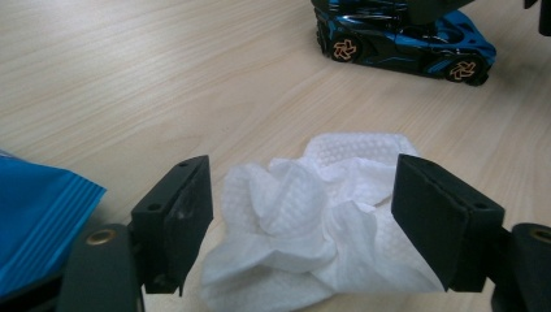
**Question:** Which of these is closer to the viewer: the spot at pixel (217,261) or the blue packet at (35,221)?
**Answer:** The blue packet at (35,221) is the nearer one.

**Question:** closer to camera: the spot at pixel (508,116) or the spot at pixel (485,190)?
**Answer:** The spot at pixel (485,190) is closer to the camera.

**Question:** is the camera less than 80 millimeters away from the spot at pixel (477,187)
(yes/no)
**Answer:** no

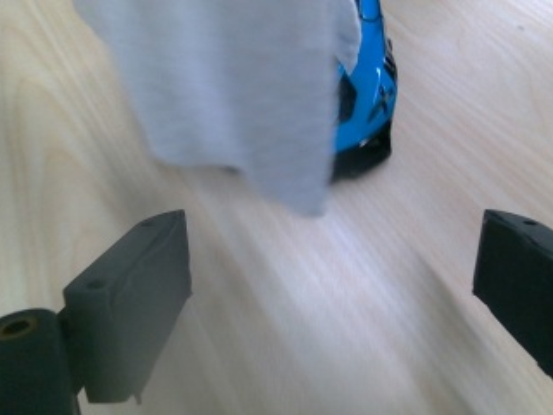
**Question:** Which of these is closer to the viewer: the spot at pixel (137,246) or the blue toy car at (370,70)?
**Answer:** The spot at pixel (137,246) is the nearer one.

**Question:** closer to camera: the spot at pixel (495,391) or the spot at pixel (56,23)?
**Answer:** The spot at pixel (495,391) is closer to the camera.

**Question:** is the camera less than 200 millimeters away from the spot at pixel (400,147)
(yes/no)
**Answer:** yes

